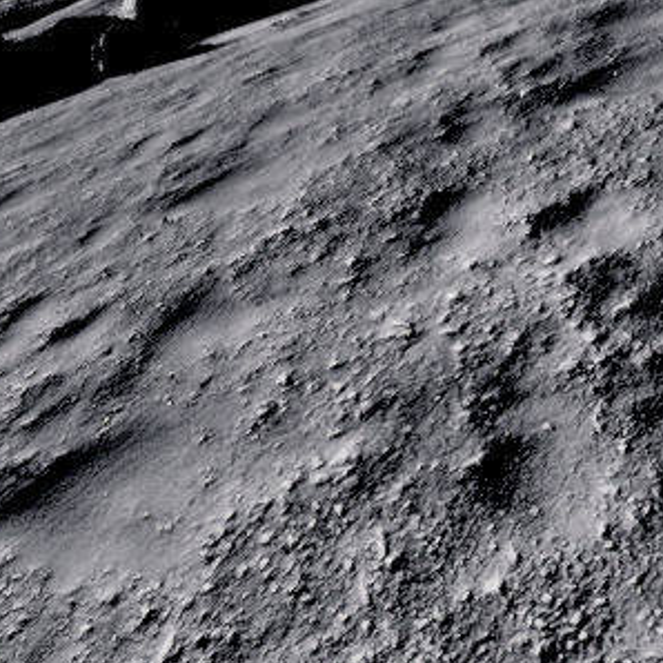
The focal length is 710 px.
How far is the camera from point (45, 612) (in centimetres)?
372

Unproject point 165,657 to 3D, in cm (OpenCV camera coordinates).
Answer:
(-77, 147, 329)

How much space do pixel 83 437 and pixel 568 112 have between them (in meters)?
4.88

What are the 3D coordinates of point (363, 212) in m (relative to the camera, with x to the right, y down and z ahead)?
(0.25, -1.04, 6.06)

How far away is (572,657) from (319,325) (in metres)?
2.67

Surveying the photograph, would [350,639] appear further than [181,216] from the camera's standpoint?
No

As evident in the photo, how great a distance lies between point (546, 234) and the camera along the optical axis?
4.94 m

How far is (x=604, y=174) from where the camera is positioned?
532 cm

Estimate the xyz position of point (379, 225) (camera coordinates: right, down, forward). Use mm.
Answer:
(362, -882, 5794)

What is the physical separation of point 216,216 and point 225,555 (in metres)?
4.11

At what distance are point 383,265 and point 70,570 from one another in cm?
292

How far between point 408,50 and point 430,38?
43 centimetres

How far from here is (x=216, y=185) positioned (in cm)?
768

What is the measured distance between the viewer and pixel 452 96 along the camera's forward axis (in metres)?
7.50

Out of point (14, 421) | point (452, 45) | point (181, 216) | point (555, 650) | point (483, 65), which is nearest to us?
point (555, 650)

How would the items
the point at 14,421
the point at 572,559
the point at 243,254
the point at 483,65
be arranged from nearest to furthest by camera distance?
the point at 572,559
the point at 14,421
the point at 243,254
the point at 483,65

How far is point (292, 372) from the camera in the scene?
4.62 meters

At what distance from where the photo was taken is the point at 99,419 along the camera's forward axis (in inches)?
193

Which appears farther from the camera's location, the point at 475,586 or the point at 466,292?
the point at 466,292

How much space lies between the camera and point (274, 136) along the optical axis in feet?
27.2

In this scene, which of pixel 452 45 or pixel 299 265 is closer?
pixel 299 265

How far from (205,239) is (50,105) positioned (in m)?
11.6

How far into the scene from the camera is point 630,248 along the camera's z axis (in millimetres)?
4530
